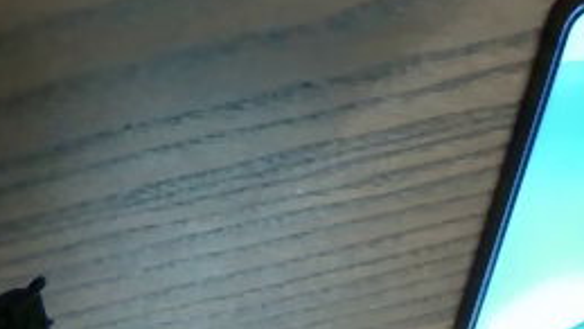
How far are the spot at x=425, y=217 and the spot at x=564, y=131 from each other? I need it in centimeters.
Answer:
4.6 centimeters
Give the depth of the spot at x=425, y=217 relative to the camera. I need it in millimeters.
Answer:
208 millimeters
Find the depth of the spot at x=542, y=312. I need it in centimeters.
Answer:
23.0 centimeters
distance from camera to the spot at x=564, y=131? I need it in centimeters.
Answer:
19.5 centimeters
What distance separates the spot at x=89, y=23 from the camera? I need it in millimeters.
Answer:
158 millimeters
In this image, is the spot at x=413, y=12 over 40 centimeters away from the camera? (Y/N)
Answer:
N
